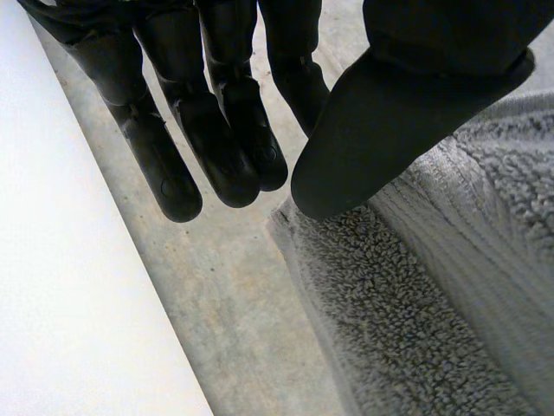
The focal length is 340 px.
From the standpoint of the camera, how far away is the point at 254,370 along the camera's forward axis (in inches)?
25.90

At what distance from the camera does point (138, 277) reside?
2.170ft

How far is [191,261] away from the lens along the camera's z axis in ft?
2.29

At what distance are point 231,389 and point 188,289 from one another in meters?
0.21

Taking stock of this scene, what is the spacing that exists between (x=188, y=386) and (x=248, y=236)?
0.30m

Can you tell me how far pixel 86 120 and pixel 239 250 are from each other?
0.45 metres

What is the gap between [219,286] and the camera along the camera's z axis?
687 mm

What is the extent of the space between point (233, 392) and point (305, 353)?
6.26 inches

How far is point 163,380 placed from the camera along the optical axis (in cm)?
54.9

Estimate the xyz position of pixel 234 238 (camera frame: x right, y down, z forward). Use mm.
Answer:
(-90, 57, 700)

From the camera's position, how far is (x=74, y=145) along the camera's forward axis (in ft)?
2.29

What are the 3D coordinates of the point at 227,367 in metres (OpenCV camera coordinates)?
(-0.099, 0.305, 0.661)

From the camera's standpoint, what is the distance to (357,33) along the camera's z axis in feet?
2.42

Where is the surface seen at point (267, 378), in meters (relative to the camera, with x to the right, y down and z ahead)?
(-0.019, 0.324, 0.654)

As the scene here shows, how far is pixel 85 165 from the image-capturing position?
706mm

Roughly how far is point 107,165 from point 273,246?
0.40 m

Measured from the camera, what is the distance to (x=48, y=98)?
0.69 m

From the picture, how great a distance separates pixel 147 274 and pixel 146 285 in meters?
0.03
